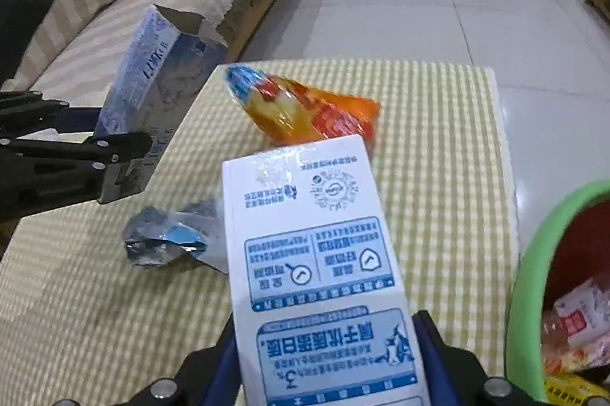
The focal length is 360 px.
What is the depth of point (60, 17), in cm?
78.1
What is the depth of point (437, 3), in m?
1.319
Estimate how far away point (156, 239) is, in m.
0.243
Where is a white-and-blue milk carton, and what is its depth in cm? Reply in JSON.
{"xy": [325, 334], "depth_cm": 9.6}
